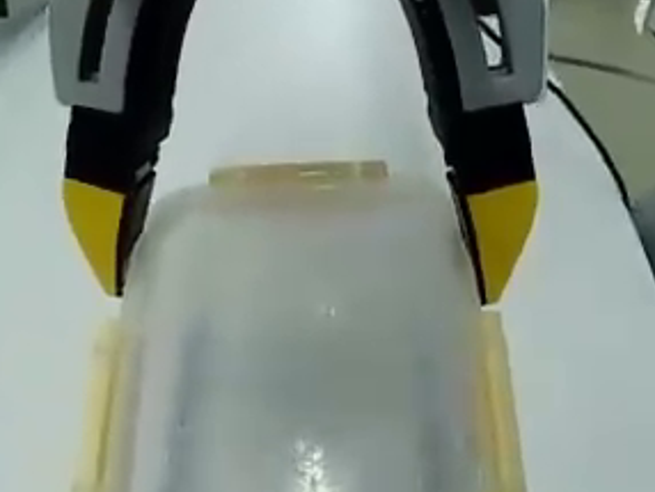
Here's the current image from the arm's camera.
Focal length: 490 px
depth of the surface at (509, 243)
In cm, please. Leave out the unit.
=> 13.6
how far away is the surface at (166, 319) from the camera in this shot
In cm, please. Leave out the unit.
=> 16.6
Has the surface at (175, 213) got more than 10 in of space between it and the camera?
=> No.
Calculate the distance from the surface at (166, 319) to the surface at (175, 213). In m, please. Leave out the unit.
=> 0.043
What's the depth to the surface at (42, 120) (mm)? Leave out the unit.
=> 332
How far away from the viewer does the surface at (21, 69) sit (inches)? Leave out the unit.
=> 15.7
